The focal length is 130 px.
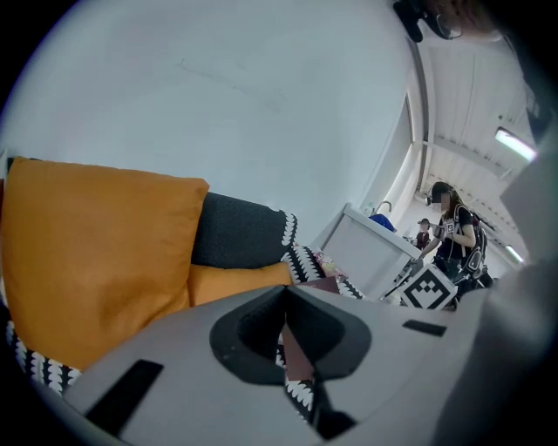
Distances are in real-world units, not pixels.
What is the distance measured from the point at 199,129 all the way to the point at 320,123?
406mm

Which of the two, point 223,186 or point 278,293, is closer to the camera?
point 278,293

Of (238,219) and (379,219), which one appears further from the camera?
(379,219)

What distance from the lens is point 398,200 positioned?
2.11 metres

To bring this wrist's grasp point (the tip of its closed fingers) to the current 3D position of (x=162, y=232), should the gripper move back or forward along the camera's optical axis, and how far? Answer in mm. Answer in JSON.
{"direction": "forward", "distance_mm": 54}

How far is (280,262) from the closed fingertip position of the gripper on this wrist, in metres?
0.37

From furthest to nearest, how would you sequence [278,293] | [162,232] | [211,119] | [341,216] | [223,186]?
[341,216] > [223,186] > [211,119] > [162,232] > [278,293]

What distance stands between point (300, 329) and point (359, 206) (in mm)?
1045

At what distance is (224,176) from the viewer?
344mm

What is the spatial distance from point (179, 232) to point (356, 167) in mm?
828

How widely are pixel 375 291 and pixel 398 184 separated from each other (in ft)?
7.68

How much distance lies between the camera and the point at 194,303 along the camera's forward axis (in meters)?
0.22

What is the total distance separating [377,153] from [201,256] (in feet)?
3.61

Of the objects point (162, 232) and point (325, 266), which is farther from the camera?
point (325, 266)

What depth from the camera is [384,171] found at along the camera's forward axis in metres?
1.29

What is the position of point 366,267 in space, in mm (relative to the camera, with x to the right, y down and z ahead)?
(502, 267, 664)

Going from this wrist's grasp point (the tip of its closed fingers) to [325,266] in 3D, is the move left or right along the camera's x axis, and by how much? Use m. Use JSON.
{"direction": "right", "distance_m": 0.141}

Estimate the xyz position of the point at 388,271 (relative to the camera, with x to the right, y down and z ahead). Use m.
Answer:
(0.586, 0.268, 0.572)

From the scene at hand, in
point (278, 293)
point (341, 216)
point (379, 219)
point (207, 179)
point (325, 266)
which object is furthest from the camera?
point (341, 216)

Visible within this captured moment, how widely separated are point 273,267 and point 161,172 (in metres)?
0.42

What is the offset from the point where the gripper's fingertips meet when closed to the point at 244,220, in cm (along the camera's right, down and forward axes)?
(-11.2, -5.7, 26.5)

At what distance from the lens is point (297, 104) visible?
13.15 inches

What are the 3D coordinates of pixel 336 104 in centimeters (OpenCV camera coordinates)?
(22.1, -46.6, 39.5)

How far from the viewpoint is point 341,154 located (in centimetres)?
54.5

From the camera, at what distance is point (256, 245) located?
402 mm

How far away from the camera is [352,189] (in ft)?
2.43

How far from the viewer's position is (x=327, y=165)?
1.751ft
